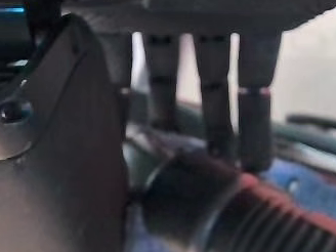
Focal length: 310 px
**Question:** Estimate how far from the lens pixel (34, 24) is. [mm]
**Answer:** 52 millimeters

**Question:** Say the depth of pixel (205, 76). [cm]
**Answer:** 12.9 centimeters

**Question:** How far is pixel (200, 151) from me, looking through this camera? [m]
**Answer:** 0.099 meters

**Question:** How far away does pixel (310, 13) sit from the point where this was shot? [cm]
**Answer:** 7.1 centimeters

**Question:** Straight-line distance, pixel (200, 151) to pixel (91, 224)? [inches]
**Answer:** 1.7 inches

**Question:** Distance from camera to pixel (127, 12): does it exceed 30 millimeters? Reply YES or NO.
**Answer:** YES

